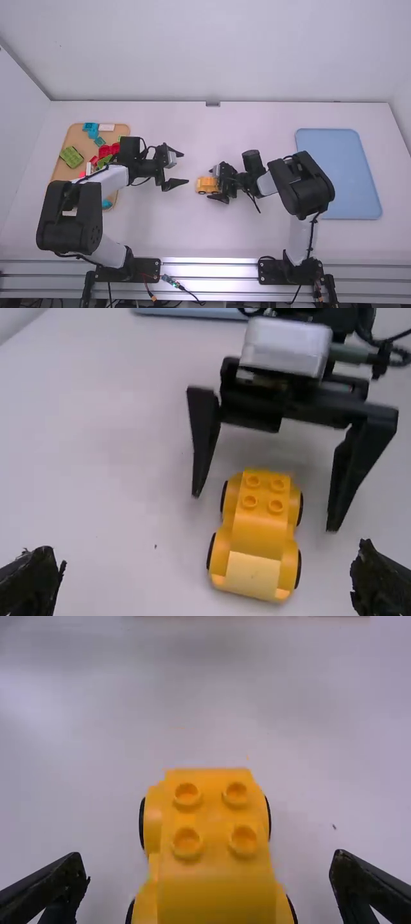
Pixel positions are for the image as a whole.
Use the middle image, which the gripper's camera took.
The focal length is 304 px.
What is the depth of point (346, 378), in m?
0.201
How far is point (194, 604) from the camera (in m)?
0.205
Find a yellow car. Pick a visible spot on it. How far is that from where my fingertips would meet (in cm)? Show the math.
Where the fingertips would meet: pixel (203, 565), depth ≈ 9.5 cm
Yellow car: pixel (257, 526), depth ≈ 18.6 cm
Forward = object depth - fingertip depth = 18.6 - 9.5 = 9.1 cm
Right of the fingertips ≈ 3.4 cm
Down from the fingertips ≈ 0.9 cm
Total distance = sqrt(forward^2 + right^2 + down^2) = sqrt(9.1^2 + 3.4^2 + 0.9^2) = 9.8 cm
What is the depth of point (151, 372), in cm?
39.0
